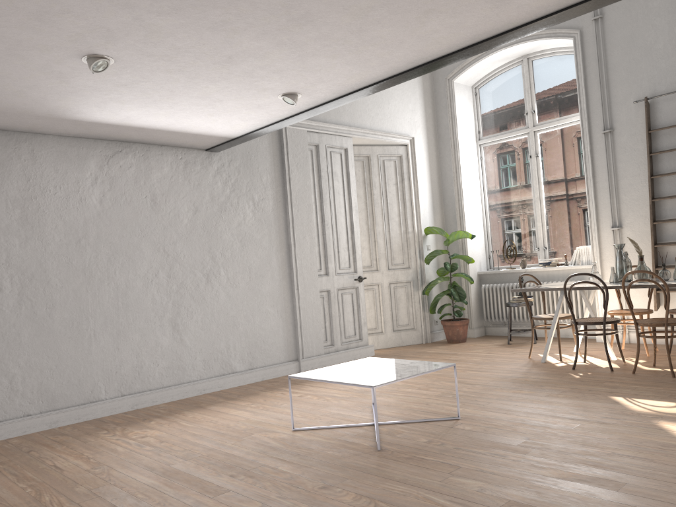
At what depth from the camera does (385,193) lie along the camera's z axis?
8158 mm

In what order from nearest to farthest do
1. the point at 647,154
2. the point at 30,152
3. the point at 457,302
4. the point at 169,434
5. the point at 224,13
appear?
the point at 224,13, the point at 169,434, the point at 30,152, the point at 647,154, the point at 457,302

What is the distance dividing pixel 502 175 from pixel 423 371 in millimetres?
5391

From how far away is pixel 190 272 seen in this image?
5.82 meters

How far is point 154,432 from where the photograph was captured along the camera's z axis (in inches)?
174

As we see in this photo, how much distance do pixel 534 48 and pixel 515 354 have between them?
4.16m

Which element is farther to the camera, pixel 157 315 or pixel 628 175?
pixel 628 175

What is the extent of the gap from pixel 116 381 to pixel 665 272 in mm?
5177

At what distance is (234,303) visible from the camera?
6.15 m

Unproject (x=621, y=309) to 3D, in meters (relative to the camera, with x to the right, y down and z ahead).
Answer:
(3.09, 0.56, 6.38)

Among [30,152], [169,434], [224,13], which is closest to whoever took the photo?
[224,13]

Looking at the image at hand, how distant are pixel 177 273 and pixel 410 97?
4463mm

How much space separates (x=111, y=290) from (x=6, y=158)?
4.50ft

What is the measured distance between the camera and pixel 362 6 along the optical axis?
3.02 meters

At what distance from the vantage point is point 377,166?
812 centimetres

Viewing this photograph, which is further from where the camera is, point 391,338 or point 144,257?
point 391,338

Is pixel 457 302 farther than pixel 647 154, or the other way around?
pixel 457 302

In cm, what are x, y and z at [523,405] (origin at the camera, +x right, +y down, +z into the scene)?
(140, 110, 440)

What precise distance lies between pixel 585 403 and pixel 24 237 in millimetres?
4596

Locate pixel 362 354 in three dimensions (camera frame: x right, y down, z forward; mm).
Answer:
(302, 1198, 7335)

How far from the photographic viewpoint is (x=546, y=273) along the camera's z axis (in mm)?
7896

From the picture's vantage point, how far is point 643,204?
6.71m

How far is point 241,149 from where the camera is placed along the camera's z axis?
6.34 metres
